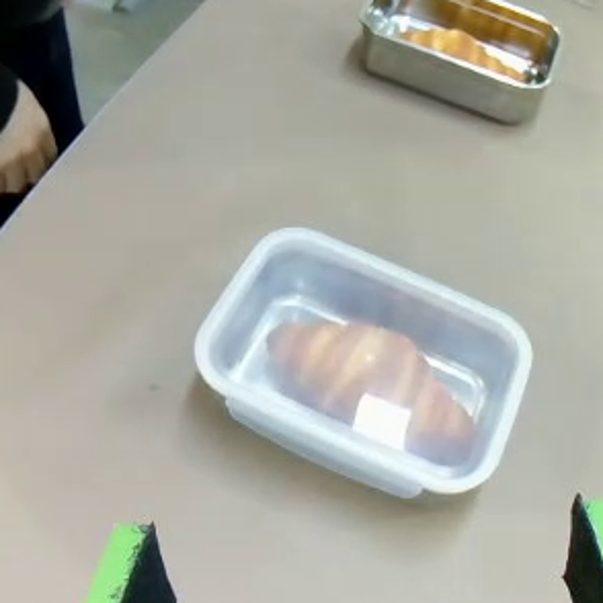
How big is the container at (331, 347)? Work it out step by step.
True size ~ 19.7 cm
Opposite edges: (218, 303), (508, 432)
Size in the image = sqrt((508 - 218)**2 + (432 - 303)**2) = 317 px
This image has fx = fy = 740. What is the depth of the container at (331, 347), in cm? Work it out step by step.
Depth = focal length * true size / size in the image = 740 * 19.7 / 317 = 46.0 cm
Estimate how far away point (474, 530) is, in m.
0.453
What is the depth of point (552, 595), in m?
0.434
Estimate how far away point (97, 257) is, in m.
0.525
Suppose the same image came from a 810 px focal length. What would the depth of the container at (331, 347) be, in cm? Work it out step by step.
Depth = focal length * true size / size in the image = 810 * 19.7 / 317 = 50.3 cm
